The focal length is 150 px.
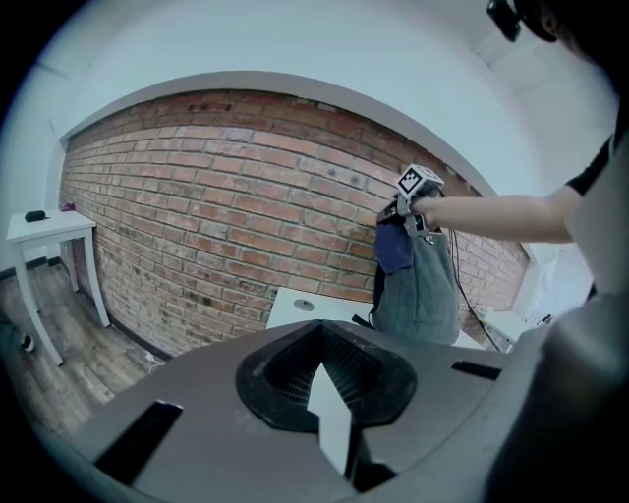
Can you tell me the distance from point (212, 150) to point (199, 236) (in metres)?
0.317

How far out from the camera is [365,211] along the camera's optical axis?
0.502m

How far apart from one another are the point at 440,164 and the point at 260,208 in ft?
2.556

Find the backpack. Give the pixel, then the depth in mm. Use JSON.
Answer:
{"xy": [424, 290], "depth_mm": 304}

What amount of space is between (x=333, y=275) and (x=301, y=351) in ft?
1.514

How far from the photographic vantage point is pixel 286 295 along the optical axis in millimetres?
481

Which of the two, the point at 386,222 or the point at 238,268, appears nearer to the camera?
the point at 386,222

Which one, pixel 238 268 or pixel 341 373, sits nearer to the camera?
pixel 341 373

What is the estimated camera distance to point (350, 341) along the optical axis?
0.076 m

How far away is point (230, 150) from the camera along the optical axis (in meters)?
0.416

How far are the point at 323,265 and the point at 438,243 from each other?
16.40 inches

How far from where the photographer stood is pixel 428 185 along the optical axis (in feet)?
0.875

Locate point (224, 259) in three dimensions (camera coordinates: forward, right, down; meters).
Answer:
(0.485, -0.331, 0.038)

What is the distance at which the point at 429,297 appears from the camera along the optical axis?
29.6 centimetres

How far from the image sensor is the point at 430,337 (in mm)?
278

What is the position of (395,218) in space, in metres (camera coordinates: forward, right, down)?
(0.363, 0.213, -0.083)

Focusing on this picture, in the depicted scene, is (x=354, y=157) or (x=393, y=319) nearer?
(x=393, y=319)

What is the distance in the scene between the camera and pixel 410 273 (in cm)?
32.7
